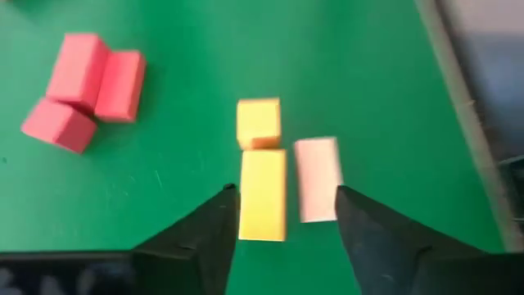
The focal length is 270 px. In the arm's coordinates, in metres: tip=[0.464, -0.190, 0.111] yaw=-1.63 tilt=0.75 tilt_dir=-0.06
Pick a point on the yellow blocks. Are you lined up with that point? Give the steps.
Yellow blocks: at (262, 192)
Going straight down, the gripper lands at: (280, 218)
Offset right in the picture ≈ -0.011 m
Offset up in the picture ≈ 0.016 m
Picture right, in the arm's axes = (cos(yaw), sin(yaw)) = (cos(-1.63), sin(-1.63)) = (-0.059, -0.998)
Picture up, in the arm's axes = (-sin(yaw), cos(yaw)) = (0.998, -0.059)
Move = offset right × picture right + offset up × picture up = -0.011 × (-0.059, -0.998) + 0.016 × (0.998, -0.059) = (0.017, 0.010) m
Target = tip + move = (0.464, -0.190) + (0.017, 0.010) = (0.481, -0.180) m
Distance to move = √(0.017² + 0.010²) = 0.01972 m
Lined up (within 0.02 m)? 0.01972 < 0.02, so yes
